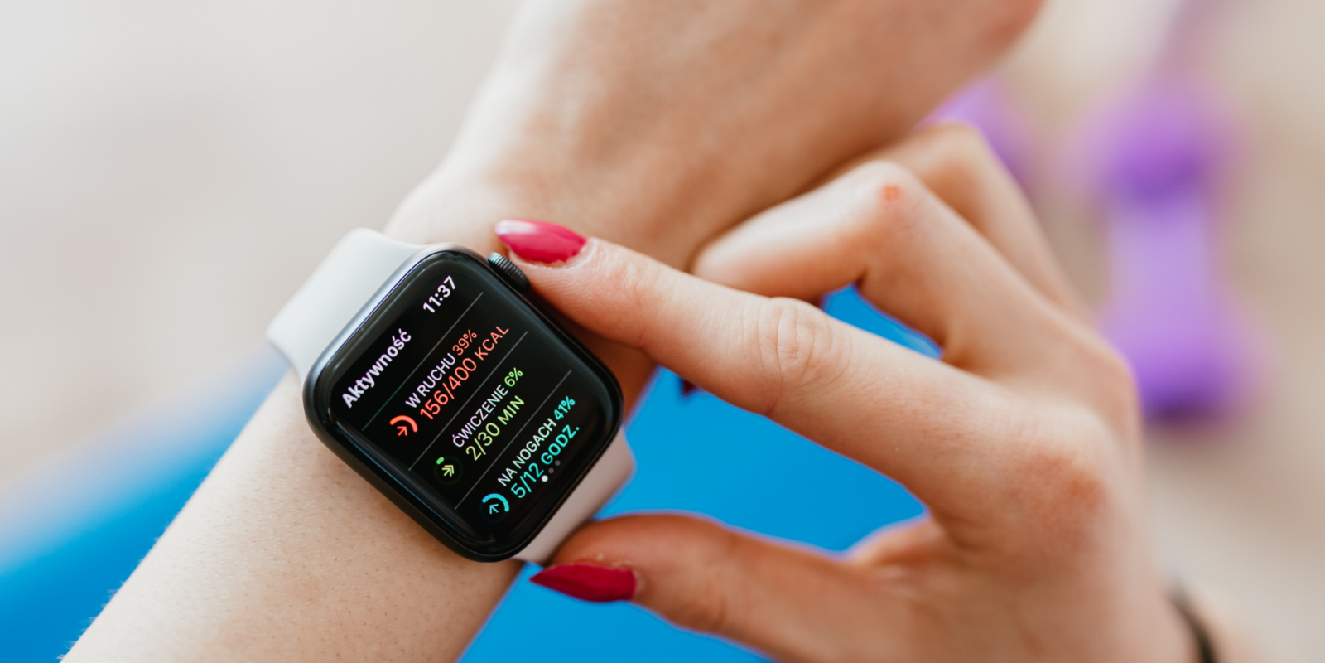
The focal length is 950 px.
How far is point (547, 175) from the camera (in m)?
0.186
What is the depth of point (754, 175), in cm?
19.7
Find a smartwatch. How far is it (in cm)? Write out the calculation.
Pixel: (455, 393)
Edge pixels: (315, 273), (593, 512)
Size in the image = √((593 - 315)² + (512 - 273)²) = 367 px
Actual size ≈ 6.0 cm
Depth = focal length · actual size / size in the image = 950 · 6.0 / 367 = 15.5 cm
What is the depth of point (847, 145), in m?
0.205
